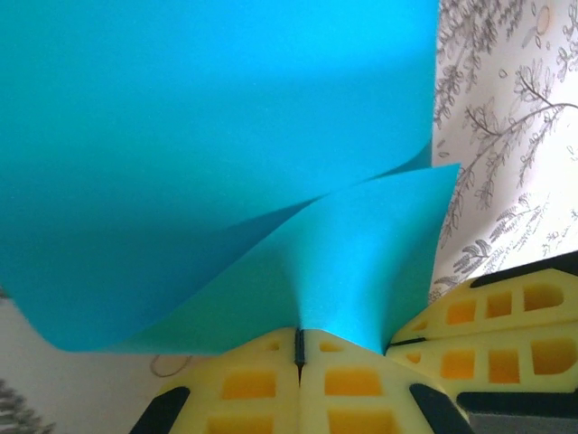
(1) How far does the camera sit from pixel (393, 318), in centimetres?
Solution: around 11.9 cm
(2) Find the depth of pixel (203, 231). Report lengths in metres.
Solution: around 0.069 m
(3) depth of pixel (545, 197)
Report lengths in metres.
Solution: around 0.176 m
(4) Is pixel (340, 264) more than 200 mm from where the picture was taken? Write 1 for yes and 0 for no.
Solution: 0
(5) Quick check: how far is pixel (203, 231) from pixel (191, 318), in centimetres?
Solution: around 1.9 cm
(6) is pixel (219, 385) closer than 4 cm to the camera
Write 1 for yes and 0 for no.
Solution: 0
